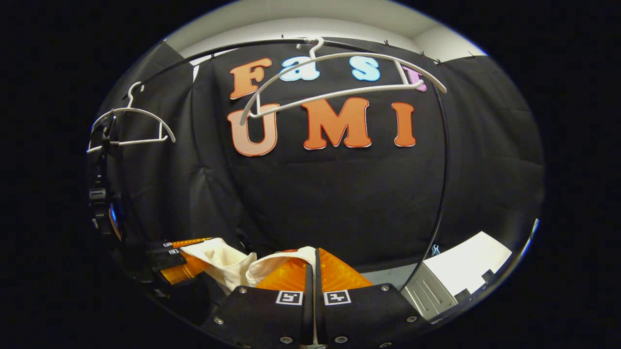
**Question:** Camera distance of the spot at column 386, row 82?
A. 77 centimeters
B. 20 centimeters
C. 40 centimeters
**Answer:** A.

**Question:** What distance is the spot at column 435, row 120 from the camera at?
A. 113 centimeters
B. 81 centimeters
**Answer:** B.

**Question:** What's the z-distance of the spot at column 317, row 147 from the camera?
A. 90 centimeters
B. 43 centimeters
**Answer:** A.

